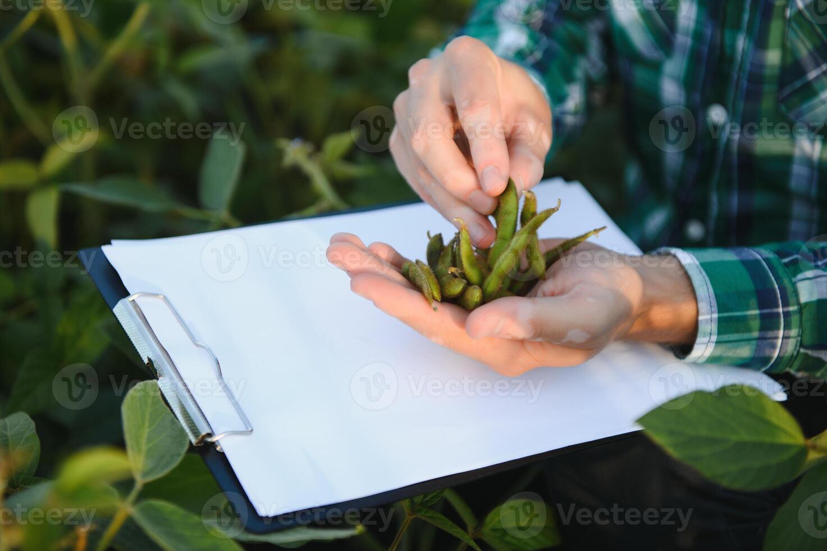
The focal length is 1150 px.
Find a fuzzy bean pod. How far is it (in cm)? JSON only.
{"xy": [513, 253], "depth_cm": 59.0}
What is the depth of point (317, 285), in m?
0.66
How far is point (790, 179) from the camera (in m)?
0.78
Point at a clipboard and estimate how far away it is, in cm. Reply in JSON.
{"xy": [245, 426], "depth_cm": 55.2}
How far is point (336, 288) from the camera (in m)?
0.66
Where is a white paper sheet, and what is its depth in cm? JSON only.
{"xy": [372, 365], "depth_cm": 60.8}
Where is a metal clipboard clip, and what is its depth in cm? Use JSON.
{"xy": [173, 374], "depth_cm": 55.9}
